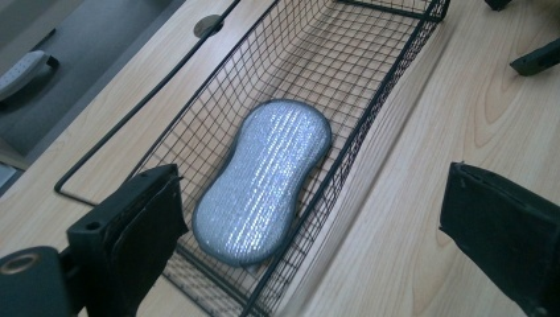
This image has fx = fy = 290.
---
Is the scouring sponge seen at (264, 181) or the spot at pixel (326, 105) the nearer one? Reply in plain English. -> Weighing the scouring sponge seen at (264, 181) against the spot at pixel (326, 105) for camera distance, the nearer is the scouring sponge seen at (264, 181).
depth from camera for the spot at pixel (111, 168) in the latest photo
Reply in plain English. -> From the lens, the spot at pixel (111, 168) in the latest photo is about 350 mm away.
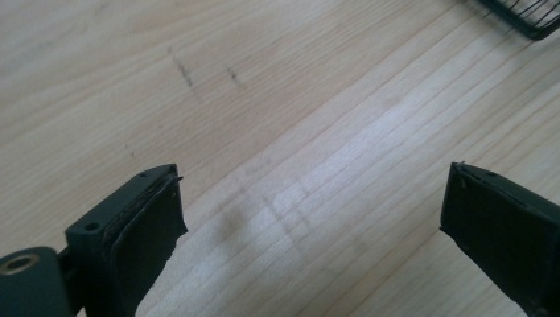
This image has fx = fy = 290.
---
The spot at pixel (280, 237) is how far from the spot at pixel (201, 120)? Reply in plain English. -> The segment joining the spot at pixel (201, 120) and the spot at pixel (280, 237) has a length of 71 mm.
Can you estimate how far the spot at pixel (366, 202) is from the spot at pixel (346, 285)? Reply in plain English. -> Measured in 3D, the distance from the spot at pixel (346, 285) to the spot at pixel (366, 202) is 35 mm.
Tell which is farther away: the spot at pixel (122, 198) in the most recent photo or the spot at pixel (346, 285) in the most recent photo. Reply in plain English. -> Of the pair the spot at pixel (122, 198) in the most recent photo and the spot at pixel (346, 285) in the most recent photo, the one farther out is the spot at pixel (346, 285) in the most recent photo.
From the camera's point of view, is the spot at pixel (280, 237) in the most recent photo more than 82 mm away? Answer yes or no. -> Yes
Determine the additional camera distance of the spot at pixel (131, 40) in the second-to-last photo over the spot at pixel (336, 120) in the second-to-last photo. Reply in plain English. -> With the spot at pixel (336, 120) in the second-to-last photo set to zero depth, the spot at pixel (131, 40) in the second-to-last photo sits at 1247 mm.
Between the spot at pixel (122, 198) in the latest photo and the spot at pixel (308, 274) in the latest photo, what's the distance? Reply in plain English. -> From the spot at pixel (122, 198) in the latest photo to the spot at pixel (308, 274) in the latest photo it is 81 mm.
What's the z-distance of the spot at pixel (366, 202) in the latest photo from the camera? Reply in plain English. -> Along the camera's viewing axis, the spot at pixel (366, 202) in the latest photo is 125 mm out.
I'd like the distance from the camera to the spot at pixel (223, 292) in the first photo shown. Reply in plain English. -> The spot at pixel (223, 292) in the first photo shown appears at a camera distance of 252 mm.
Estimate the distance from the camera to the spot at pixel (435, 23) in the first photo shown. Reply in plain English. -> The spot at pixel (435, 23) in the first photo shown is at a depth of 326 mm.
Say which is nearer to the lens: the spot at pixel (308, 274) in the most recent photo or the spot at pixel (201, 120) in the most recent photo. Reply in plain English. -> Weighing the spot at pixel (308, 274) in the most recent photo against the spot at pixel (201, 120) in the most recent photo for camera distance, the nearer is the spot at pixel (308, 274) in the most recent photo.
